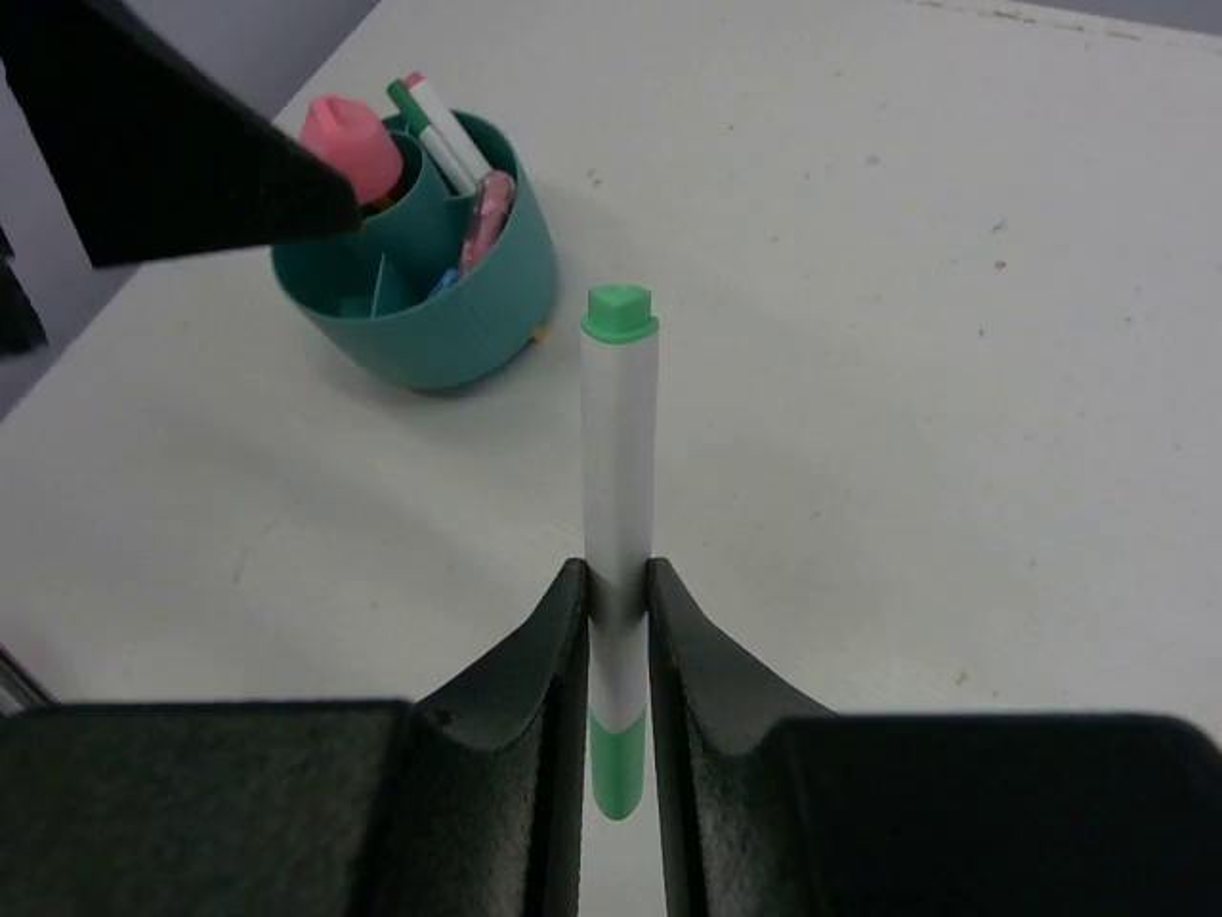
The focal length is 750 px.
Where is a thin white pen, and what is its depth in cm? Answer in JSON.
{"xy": [619, 459], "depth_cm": 12.8}
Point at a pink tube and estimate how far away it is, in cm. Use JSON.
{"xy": [354, 144], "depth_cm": 34.5}
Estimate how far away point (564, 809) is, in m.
0.084
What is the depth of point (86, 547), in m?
0.477
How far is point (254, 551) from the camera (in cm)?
44.9
